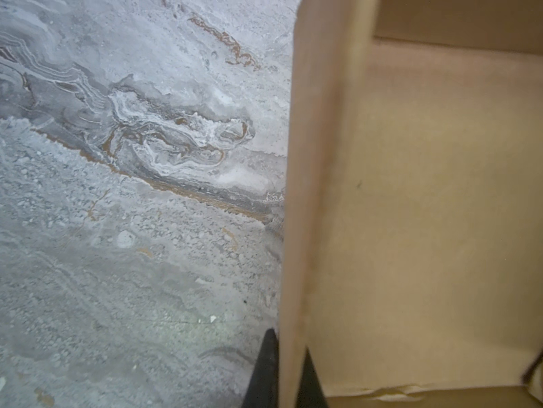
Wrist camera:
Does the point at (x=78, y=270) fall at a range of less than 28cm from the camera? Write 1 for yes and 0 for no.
1
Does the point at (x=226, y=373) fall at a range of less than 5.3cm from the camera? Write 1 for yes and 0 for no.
0
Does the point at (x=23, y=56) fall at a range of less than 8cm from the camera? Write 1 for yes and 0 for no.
0
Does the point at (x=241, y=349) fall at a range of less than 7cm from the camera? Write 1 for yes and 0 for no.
0
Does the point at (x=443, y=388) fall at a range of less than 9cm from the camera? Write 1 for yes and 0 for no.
0
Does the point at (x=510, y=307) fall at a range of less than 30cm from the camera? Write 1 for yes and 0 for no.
1
